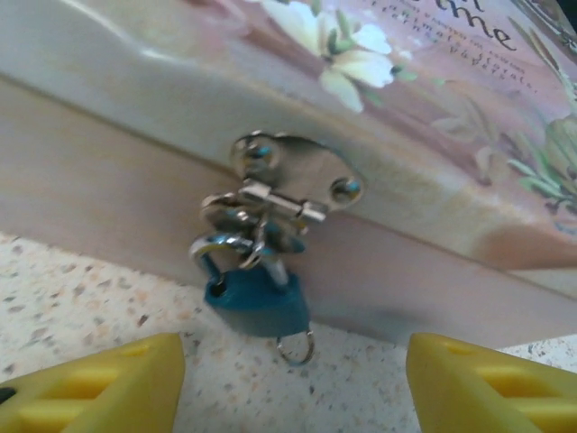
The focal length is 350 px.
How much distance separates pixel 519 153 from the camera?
0.073m

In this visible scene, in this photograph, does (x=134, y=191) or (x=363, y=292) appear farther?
(x=363, y=292)

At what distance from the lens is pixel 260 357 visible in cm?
11.6

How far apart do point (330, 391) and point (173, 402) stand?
0.056 m

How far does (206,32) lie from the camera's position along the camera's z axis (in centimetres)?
4.9

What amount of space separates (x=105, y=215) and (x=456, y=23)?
0.106 meters

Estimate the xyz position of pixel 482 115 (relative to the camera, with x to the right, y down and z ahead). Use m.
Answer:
(0.041, -0.022, 0.075)

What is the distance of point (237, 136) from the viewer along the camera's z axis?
0.056m

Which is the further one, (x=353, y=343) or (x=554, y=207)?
(x=353, y=343)

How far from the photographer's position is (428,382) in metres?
0.081

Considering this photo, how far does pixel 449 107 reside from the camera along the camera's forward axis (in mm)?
70

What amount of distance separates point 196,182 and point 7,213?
0.061m

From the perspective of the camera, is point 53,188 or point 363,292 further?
point 363,292

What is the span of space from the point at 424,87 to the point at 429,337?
0.057m

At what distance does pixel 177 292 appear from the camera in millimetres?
115

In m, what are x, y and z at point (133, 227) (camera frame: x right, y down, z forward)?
(-0.039, 0.002, 0.088)

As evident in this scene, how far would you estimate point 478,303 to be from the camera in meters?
0.095

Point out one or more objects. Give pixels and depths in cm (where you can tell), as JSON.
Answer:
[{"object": "small metal ring", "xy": [296, 346]}, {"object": "padlock", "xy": [256, 302], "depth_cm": 8.9}, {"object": "silvery hasp", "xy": [288, 185], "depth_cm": 5.9}]
